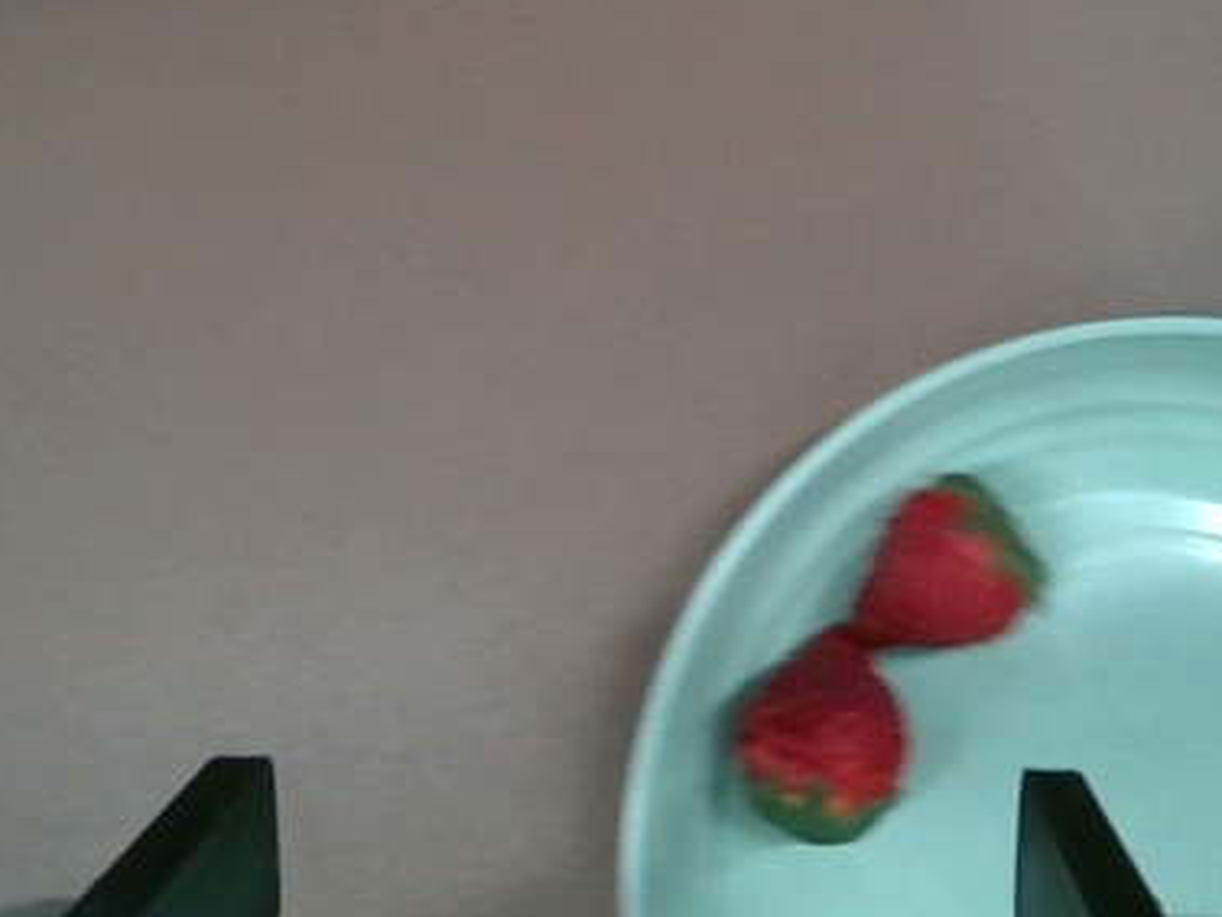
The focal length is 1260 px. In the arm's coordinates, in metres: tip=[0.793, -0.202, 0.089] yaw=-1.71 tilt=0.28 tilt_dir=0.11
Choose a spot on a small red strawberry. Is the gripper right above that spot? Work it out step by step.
Small red strawberry: at (823, 723)
Going straight down, the gripper lands at: (704, 766)
Offset right in the picture ≈ 0.023 m
Offset up in the picture ≈ 0.008 m
Picture right, in the arm's axes = (cos(yaw), sin(yaw)) = (cos(-1.71), sin(-1.71)) = (-0.139, -0.990)
Picture up, in the arm's axes = (-sin(yaw), cos(yaw)) = (0.990, -0.139)
Move = offset right × picture right + offset up × picture up = 0.023 × (-0.139, -0.990) + 0.008 × (0.990, -0.139) = (0.005, -0.024) m
Goal = tip + move = (0.793, -0.202) + (0.005, -0.024) = (0.798, -0.226) m
Length of the move = √(0.005² + (-0.024)²) = 0.025 m
Lined up (within 0.02 m)? 0.025 ≥ 0.02, so no
